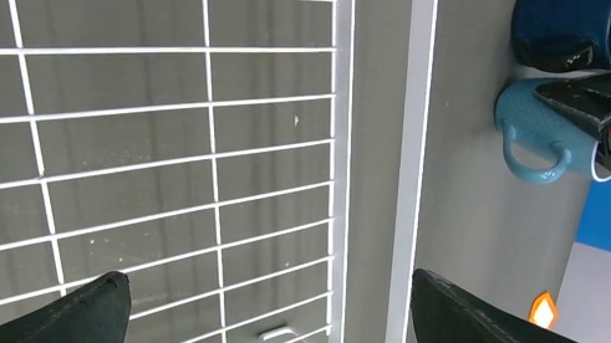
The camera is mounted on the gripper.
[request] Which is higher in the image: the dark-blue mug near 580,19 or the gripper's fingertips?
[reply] The dark-blue mug near 580,19
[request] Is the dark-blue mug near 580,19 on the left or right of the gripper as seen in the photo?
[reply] Right
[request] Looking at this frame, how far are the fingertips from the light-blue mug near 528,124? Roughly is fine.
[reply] 15 inches
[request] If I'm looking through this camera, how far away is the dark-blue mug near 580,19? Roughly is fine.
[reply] 16 inches
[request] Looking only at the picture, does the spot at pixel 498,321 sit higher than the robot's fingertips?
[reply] No
